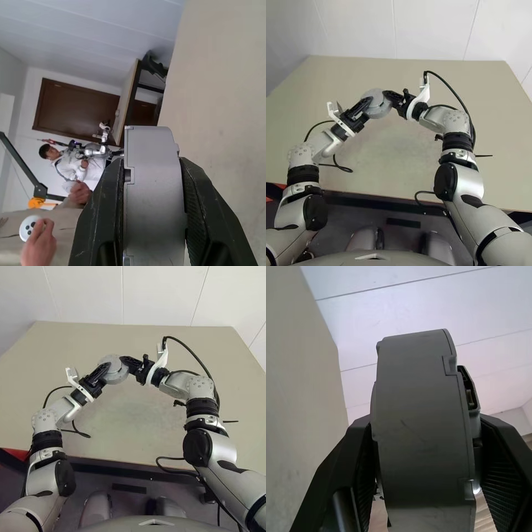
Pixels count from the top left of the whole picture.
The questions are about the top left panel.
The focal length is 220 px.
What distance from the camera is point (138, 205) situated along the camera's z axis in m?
0.080

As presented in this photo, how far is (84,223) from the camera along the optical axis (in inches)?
2.54

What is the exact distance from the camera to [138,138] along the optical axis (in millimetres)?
98

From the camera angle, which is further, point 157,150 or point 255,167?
point 255,167

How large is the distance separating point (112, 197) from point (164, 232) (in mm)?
25

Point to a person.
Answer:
(75, 160)

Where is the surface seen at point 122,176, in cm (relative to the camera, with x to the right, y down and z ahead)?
(-0.4, 1.6, 8.3)

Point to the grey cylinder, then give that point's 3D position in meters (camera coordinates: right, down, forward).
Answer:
(150, 194), at (0.007, 0.023, 0.081)

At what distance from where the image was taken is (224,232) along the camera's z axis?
6.3 cm

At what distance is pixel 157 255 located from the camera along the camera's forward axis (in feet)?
0.258

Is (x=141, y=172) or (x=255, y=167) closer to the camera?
(x=141, y=172)

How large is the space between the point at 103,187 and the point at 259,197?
0.213 metres

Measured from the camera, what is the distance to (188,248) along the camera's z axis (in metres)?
0.075

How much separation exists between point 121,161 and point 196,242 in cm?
4.0

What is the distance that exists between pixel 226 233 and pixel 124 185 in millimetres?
37

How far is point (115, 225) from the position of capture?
6.3 cm

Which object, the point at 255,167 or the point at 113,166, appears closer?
the point at 113,166

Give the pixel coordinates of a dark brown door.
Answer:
(75,115)

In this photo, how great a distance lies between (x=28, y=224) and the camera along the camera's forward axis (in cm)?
61.7

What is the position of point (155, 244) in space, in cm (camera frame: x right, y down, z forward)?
(0.8, 4.0, 7.9)
